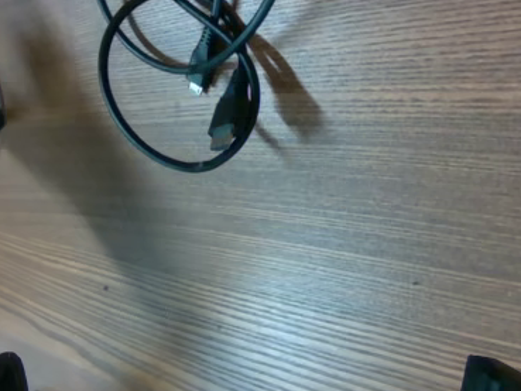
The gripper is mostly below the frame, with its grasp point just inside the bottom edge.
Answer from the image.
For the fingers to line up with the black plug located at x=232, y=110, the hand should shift 1.1 cm left.
